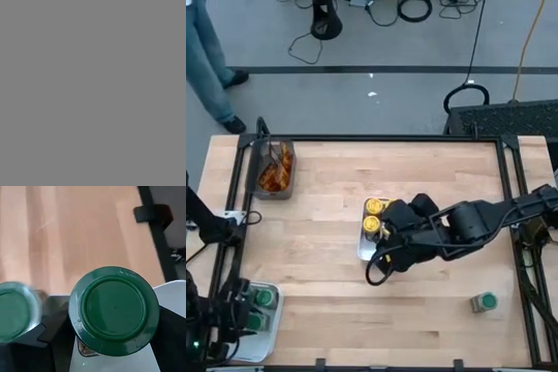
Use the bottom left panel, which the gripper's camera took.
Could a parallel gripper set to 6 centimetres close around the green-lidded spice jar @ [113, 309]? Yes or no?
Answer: Yes
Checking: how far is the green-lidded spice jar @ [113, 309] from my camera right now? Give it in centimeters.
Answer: 7.9 centimetres
